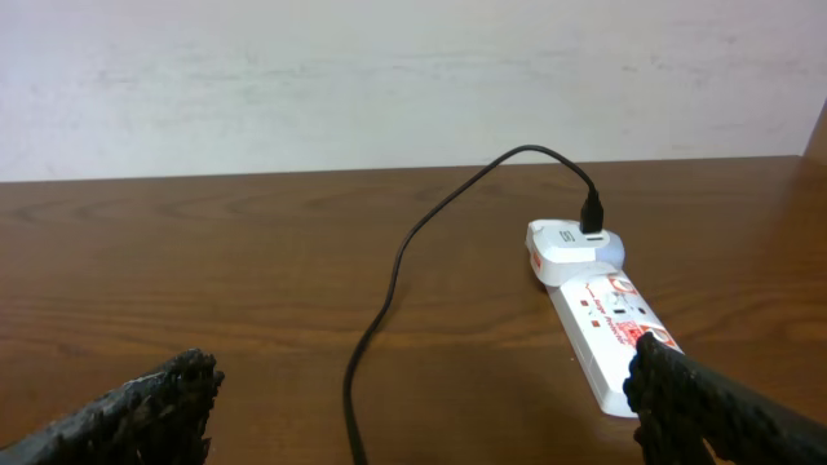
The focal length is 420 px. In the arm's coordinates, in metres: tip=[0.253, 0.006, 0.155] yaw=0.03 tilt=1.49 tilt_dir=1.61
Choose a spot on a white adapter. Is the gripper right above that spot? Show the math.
White adapter: at (607, 315)
Where the gripper would land: below the image
Error right in the image ~ 0.137 m
Error up in the image ~ 0.171 m
Image right, in the arm's axes = (cos(yaw), sin(yaw)) = (cos(0.03), sin(0.03)) = (1.000, 0.030)
Image up, in the arm's axes = (-sin(yaw), cos(yaw)) = (-0.030, 1.000)
Move = error right * image right + error up * image up = 0.137 * (1.000, 0.030) + 0.171 * (-0.030, 1.000) = (0.132, 0.175) m
Target = tip + move = (0.253, 0.006) + (0.132, 0.175) = (0.385, 0.181) m
Distance to move = sqrt(0.132**2 + 0.175**2) = 0.219 m
Lined up (within 0.02 m)? 0.219 >= 0.02, so no
